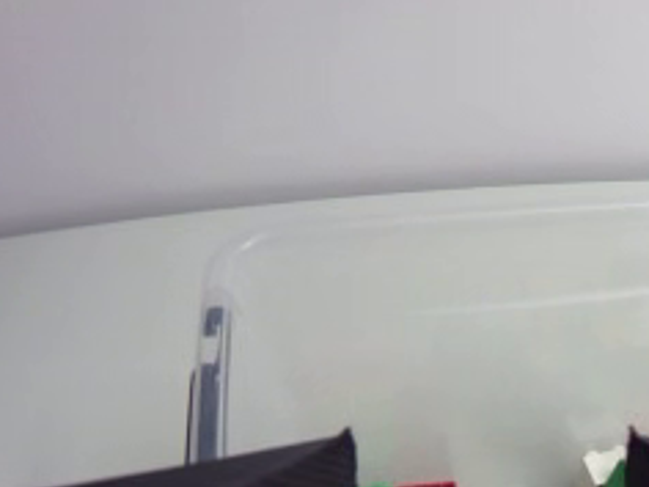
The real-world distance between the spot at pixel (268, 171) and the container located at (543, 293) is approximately 34 cm.
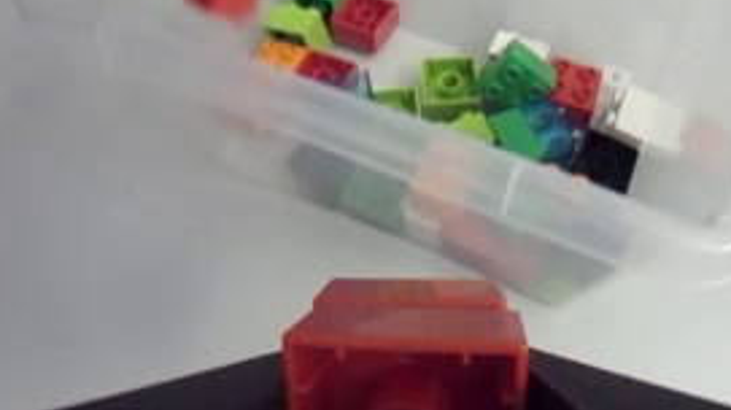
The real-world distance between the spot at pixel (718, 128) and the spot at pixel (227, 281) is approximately 26 cm.
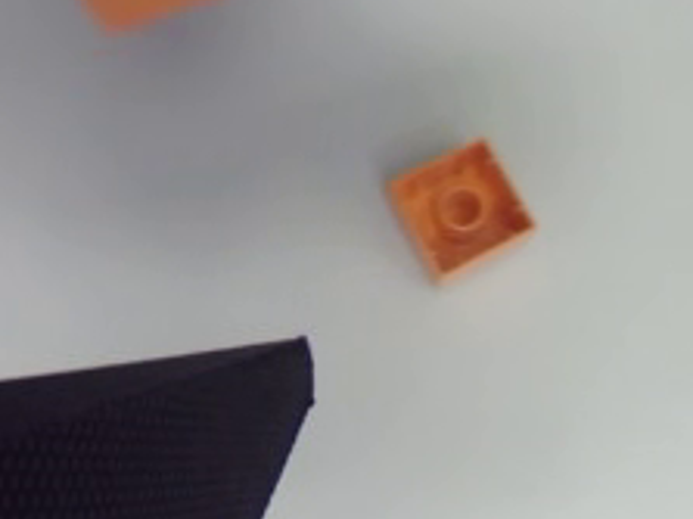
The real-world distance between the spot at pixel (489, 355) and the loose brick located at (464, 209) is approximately 4 cm.
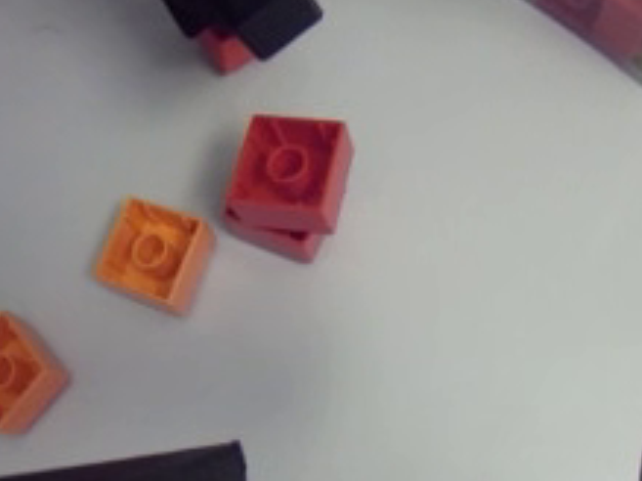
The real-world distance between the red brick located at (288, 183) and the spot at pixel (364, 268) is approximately 5 cm.
